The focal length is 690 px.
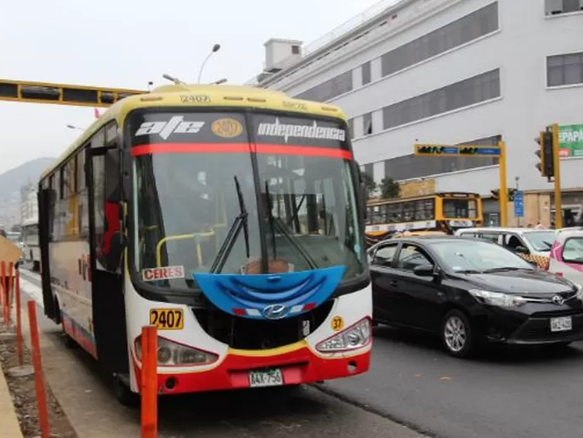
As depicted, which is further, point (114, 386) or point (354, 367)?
point (114, 386)

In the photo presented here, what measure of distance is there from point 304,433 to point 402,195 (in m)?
42.4

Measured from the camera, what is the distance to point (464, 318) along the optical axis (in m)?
8.77

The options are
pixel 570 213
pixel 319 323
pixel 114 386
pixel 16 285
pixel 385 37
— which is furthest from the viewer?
pixel 385 37

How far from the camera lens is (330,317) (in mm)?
6101

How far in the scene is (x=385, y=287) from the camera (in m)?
10.3

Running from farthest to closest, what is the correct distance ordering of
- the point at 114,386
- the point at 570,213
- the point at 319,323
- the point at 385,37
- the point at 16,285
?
the point at 385,37 > the point at 570,213 > the point at 16,285 > the point at 114,386 > the point at 319,323

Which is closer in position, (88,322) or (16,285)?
(88,322)

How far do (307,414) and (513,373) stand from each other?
2.84 metres

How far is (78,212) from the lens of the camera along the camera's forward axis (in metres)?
8.14

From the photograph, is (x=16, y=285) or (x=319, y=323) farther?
(x=16, y=285)

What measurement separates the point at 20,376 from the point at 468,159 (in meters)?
40.0

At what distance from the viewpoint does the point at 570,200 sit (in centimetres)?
3917

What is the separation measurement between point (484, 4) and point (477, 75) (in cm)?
440

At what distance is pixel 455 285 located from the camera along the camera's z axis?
8932 millimetres

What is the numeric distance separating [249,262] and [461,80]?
42430 millimetres

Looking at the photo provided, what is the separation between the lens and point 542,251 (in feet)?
49.0

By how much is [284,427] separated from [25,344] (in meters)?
6.75

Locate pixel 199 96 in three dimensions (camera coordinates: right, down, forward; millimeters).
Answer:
(-844, -1117, 6267)

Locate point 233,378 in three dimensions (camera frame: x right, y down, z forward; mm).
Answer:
(-492, 1343, 5777)

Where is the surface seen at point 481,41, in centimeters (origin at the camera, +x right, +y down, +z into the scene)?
(1210, -1126, 4379)

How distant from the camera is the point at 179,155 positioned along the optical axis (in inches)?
236

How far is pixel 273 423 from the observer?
248 inches
